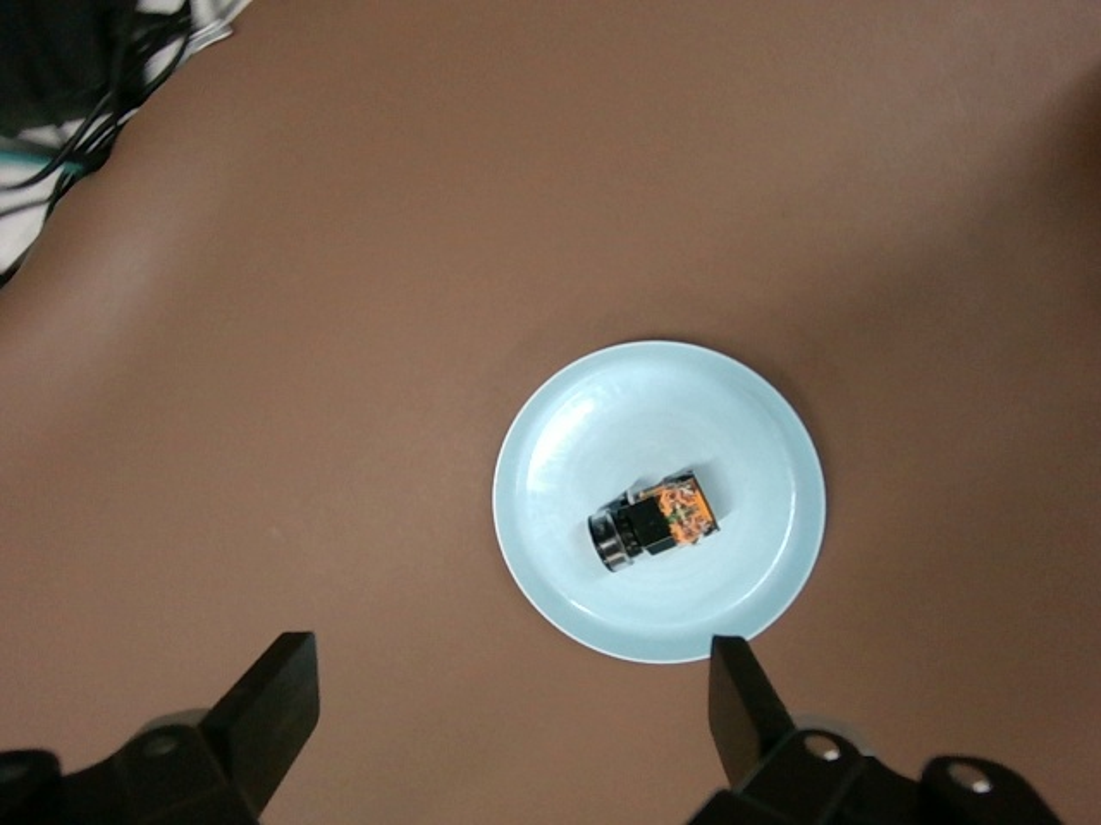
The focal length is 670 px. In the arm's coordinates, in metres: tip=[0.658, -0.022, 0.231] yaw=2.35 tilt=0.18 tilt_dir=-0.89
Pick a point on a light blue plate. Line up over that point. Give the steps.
Light blue plate: pixel (644, 411)
Where the gripper would land: (609, 496)
Offset right in the picture ≈ 0.022 m
Offset up in the picture ≈ 0.050 m
Picture right, in the arm's axes = (cos(yaw), sin(yaw)) = (cos(2.35), sin(2.35)) = (-0.703, 0.711)
Picture up, in the arm's axes = (-sin(yaw), cos(yaw)) = (-0.711, -0.703)
Move = offset right × picture right + offset up × picture up = 0.022 × (-0.703, 0.711) + 0.050 × (-0.711, -0.703) = (-0.051, -0.020) m
Goal = tip + move = (0.658, -0.022) + (-0.051, -0.020) = (0.607, -0.042) m
Length of the move = √((-0.051)² + (-0.020)²) = 0.055 m
Lined up before the move (within 0.02 m)? 0.055 ≥ 0.02, so no
